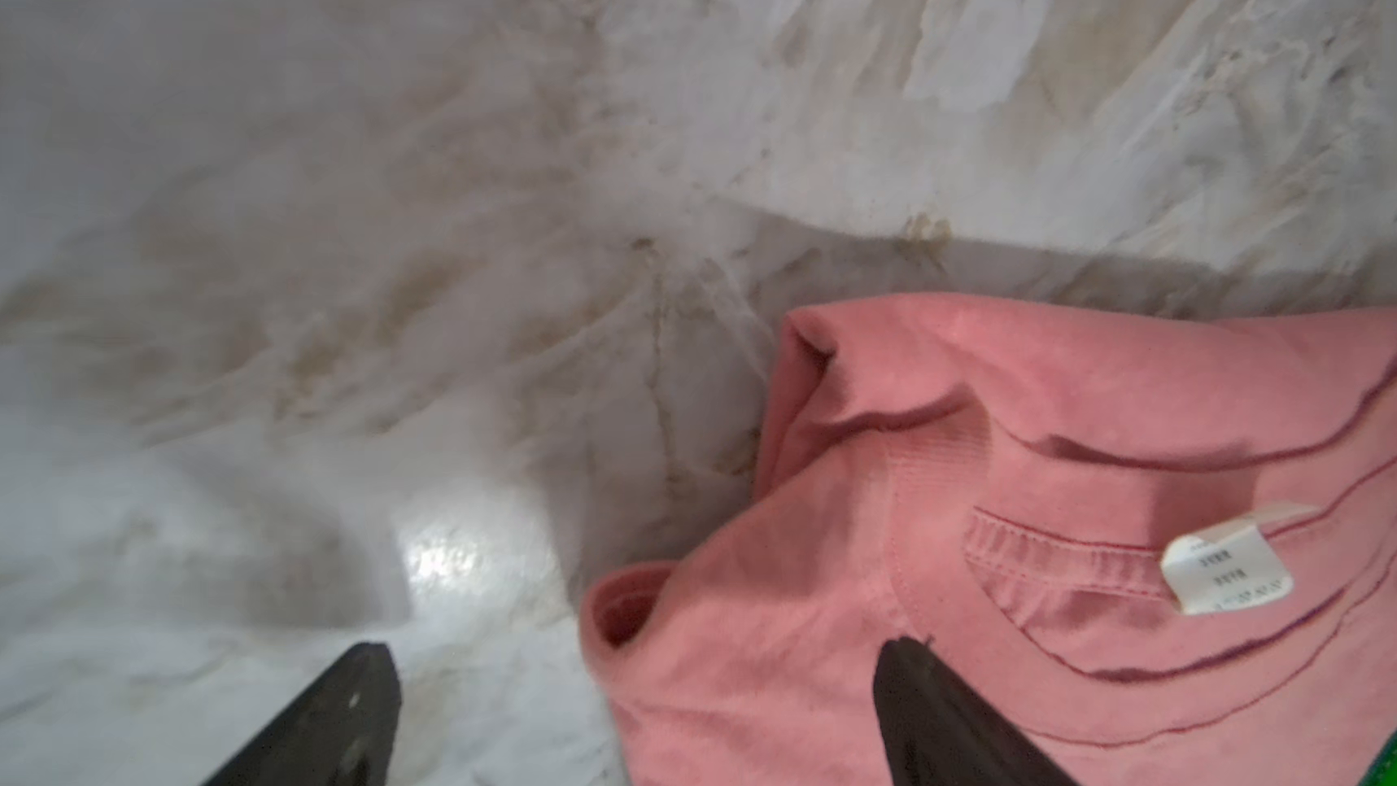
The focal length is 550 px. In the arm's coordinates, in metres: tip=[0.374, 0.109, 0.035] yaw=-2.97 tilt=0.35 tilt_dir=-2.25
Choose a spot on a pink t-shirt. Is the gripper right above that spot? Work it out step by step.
Pink t-shirt: at (952, 426)
Where the gripper would land: (626, 614)
Offset right in the image ≈ 0.060 m
Offset up in the image ≈ 0.034 m
Image right, in the arm's axes = (cos(yaw), sin(yaw)) = (cos(-2.97), sin(-2.97)) = (-0.985, -0.171)
Image up, in the arm's axes = (-sin(yaw), cos(yaw)) = (0.171, -0.985)
Move = offset right × image right + offset up × image up = 0.060 × (-0.985, -0.171) + 0.034 × (0.171, -0.985) = (-0.053, -0.044) m
Target = tip + move = (0.374, 0.109) + (-0.053, -0.044) = (0.321, 0.065) m
Length of the move = √((-0.053)² + (-0.044)²) = 0.069 m
Lined up (within 0.02 m)? 0.069 ≥ 0.02, so no
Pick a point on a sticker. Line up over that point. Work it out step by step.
Sticker: at (1223, 569)
Where the gripper would land: (626, 614)
Offset right in the image ≈ 0.138 m
Offset up in the image ≈ -0.005 m, ignoring height (the point only appears above the landing spot because of the viewpoint)
Image right, in the arm's axes = (cos(yaw), sin(yaw)) = (cos(-2.97), sin(-2.97)) = (-0.985, -0.171)
Image up, in the arm's axes = (-sin(yaw), cos(yaw)) = (0.171, -0.985)
Move = offset right × image right + offset up × image up = 0.138 × (-0.985, -0.171) + (-0.005) × (0.171, -0.985) = (-0.137, -0.019) m
Target = tip + move = (0.374, 0.109) + (-0.137, -0.019) = (0.237, 0.090) m
Length of the move = √((-0.137)² + (-0.019)²) = 0.138 m
Lined up to begin with (within 0.02 m)? 0.138 ≥ 0.02, so no
